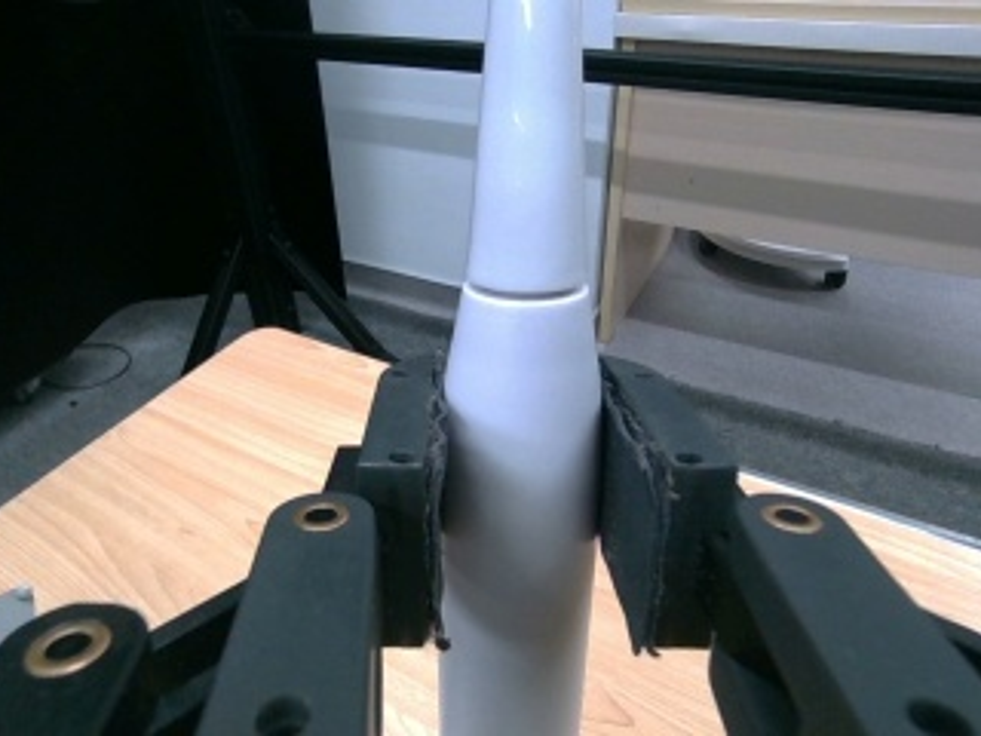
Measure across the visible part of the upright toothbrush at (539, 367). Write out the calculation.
Physical size ≈ 2.0 cm
Edge pixels: (449, 366), (599, 369)
Size in the image = √((599 - 449)² + (369 - 366)²) = 150 px
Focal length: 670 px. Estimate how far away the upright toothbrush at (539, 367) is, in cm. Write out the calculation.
Depth = focal length × physical size / size in the image = 670 × 2.0 / 150 = 8.9 cm
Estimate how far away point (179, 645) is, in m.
0.063
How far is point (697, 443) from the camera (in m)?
0.077
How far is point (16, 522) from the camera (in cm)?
43.6
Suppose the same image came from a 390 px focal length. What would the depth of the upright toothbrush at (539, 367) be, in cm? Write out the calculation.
Depth = focal length × physical size / size in the image = 390 × 2.0 / 150 = 5.2 cm
